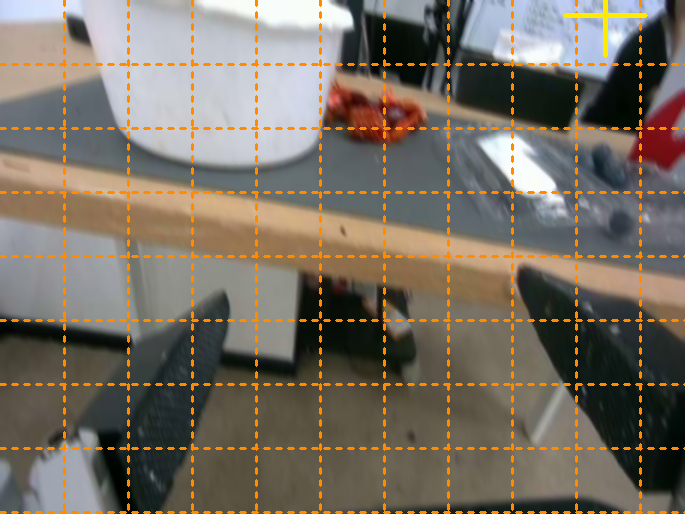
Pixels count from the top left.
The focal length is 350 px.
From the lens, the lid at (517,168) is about 0.313m away.
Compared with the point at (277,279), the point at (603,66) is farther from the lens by 1.533m.
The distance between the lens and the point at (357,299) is 1.342m.
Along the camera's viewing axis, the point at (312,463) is 0.968m out.
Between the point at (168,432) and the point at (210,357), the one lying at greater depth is the point at (210,357).
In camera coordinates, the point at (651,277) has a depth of 0.260m.
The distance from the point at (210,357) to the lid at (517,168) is 0.300m.
